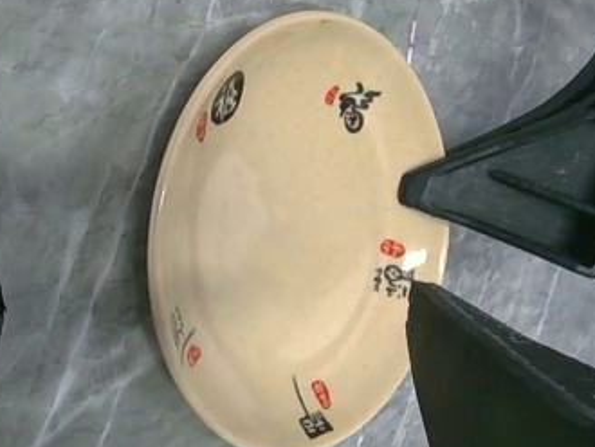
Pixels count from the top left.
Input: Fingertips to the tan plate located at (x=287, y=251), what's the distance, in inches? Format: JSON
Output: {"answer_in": 4.2}
